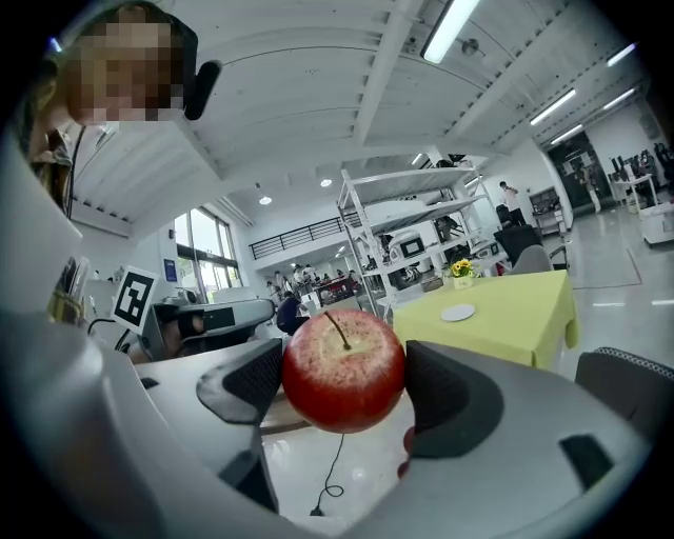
Distance of the white plate at (459, 313) from the lens? Report lengths in m. No need to be exact.
Answer: 0.6
Distance of the spot at pixel (255, 236) from the lens? Report lengths in m. No need to be exact.
Answer: 6.9
Distance of the spot at pixel (333, 214) from the lens? Report lengths in m. No need to be exact.
Answer: 7.4
Distance of the spot at pixel (195, 271) from the lens? Report lengths in m. No need to be exact.
Answer: 3.5
Distance of the spot at pixel (385, 314) from the lens? Report lengths in m. No need to be exact.
Answer: 1.5
Distance of the spot at pixel (442, 155) from the lens? Report lengths in m. No need to be exact.
Answer: 2.1
What distance is the spot at pixel (308, 136) from the camera at? Report lengths in m. No need to be exact.
Answer: 1.7
How far apart are the spot at pixel (442, 155) and the white plate at (459, 313) in real space, point to point? Report lengths in m. No need to be exact.
Answer: 2.9
